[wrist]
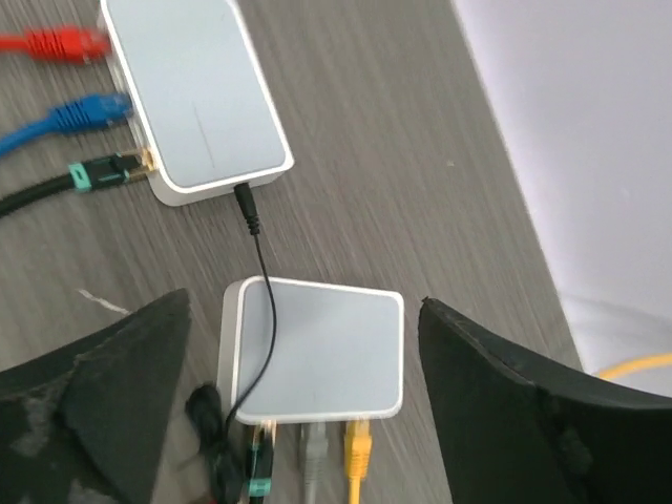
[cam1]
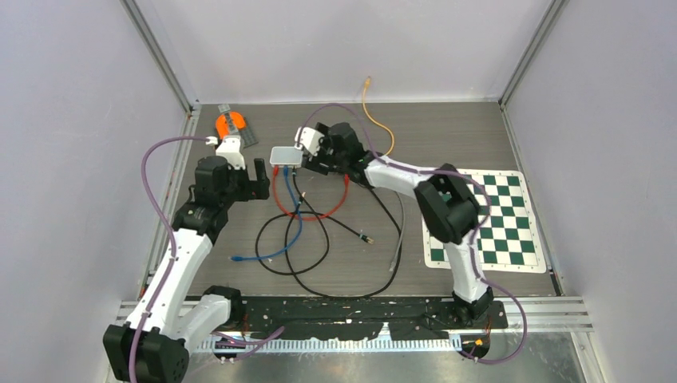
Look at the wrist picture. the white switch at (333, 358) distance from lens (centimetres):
23.7
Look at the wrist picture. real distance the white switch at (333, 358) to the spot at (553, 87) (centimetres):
28.3
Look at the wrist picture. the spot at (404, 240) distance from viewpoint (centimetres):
30.9
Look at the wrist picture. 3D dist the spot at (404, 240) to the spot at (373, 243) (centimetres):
2.7
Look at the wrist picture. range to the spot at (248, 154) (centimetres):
22.5
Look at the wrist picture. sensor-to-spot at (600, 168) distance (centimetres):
36.0
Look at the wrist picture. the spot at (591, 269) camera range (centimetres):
39.1
